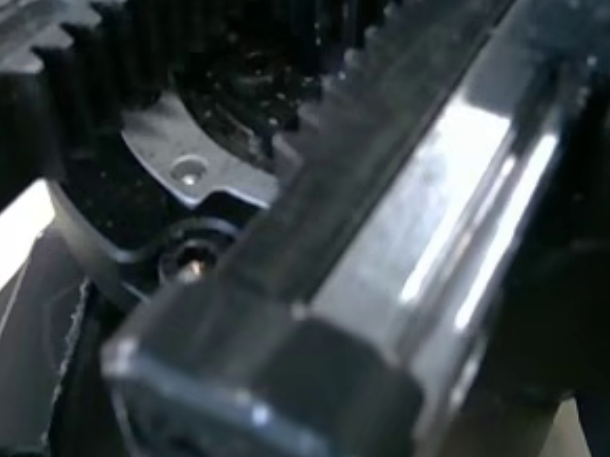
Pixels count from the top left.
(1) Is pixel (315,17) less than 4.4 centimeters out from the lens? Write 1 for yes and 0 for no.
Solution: 0
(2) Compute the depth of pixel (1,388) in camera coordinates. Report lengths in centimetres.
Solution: About 6.6 centimeters
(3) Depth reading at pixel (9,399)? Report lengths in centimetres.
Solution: About 6.5 centimeters
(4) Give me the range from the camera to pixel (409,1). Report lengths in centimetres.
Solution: About 5.6 centimeters
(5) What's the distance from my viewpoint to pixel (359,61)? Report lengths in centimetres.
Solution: About 5.3 centimeters
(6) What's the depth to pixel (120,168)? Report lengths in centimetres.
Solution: About 6.1 centimeters
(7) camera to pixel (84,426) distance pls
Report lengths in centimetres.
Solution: About 6.8 centimeters
